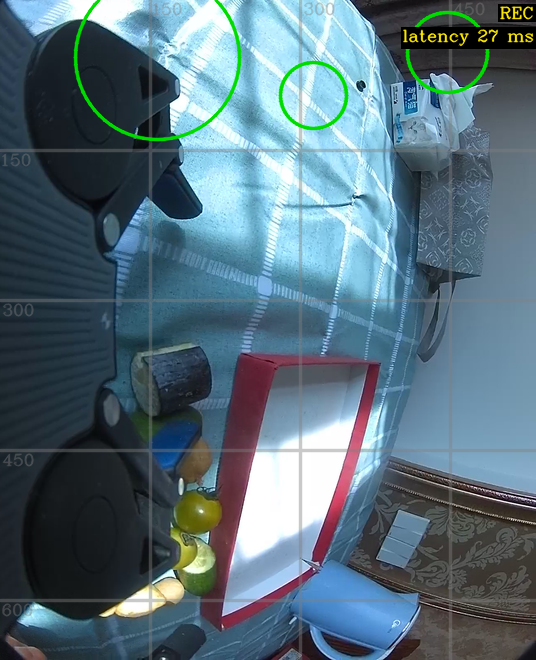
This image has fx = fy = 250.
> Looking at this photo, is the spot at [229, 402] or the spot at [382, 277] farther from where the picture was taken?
the spot at [382, 277]
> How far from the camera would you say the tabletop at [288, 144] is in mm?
180mm
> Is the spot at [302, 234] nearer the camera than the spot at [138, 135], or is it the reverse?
the spot at [138, 135]
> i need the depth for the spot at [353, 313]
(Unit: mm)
282mm
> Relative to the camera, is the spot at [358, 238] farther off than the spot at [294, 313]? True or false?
true
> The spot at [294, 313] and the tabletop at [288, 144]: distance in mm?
147mm
